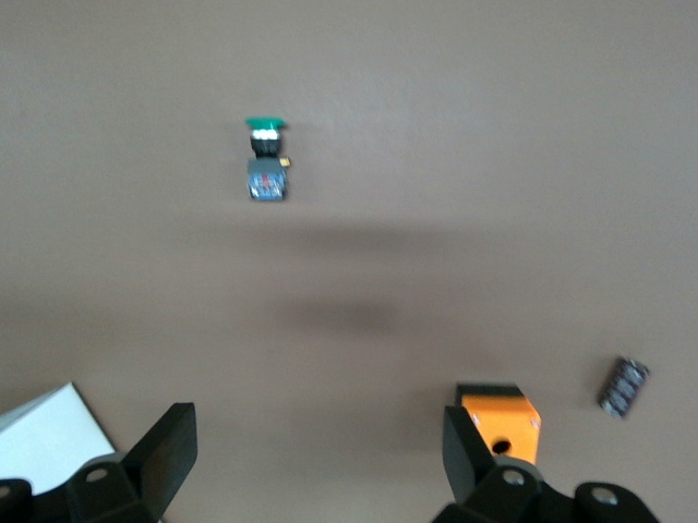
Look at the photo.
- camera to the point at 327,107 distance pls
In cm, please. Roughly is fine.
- About 42 cm.
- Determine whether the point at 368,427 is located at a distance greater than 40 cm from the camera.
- Yes
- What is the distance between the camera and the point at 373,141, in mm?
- 428 mm.
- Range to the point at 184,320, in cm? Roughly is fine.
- Somewhere near 47 cm.
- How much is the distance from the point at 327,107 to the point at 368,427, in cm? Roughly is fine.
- I'd say 36 cm.
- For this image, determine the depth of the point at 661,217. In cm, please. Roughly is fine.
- About 44 cm.
